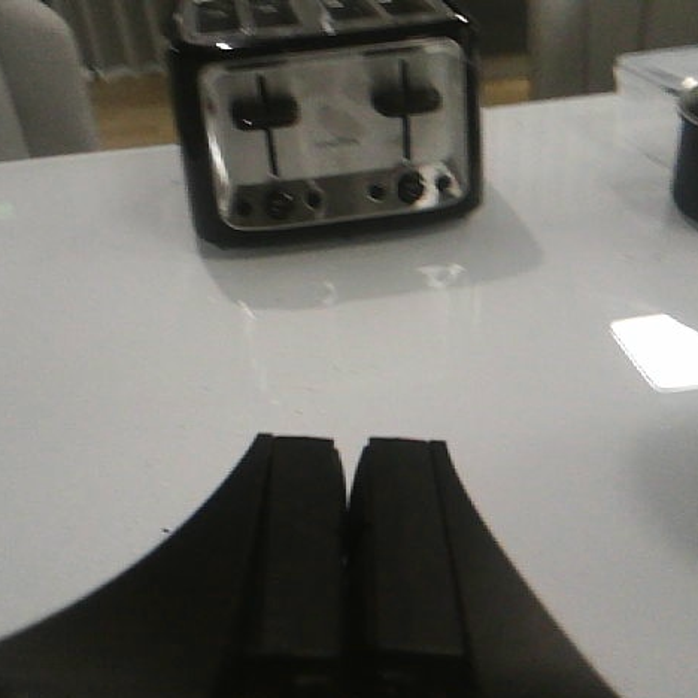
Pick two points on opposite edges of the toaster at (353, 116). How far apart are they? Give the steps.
True span ≈ 24.9 cm
Endpoints: (176, 124), (477, 112)
Span in the image = √((477 − 176)² + (124 − 112)²) = 301 px
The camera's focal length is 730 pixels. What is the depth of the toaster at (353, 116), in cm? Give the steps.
Distance = focal length × true span / span in the image = 730 × 24.9 / 301 = 60.4 cm
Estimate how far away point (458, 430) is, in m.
0.45
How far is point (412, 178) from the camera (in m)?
0.64
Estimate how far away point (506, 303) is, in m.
0.57
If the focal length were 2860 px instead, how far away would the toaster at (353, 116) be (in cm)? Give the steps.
Distance = focal length × true span / span in the image = 2860 × 24.9 / 301 = 236.6 cm
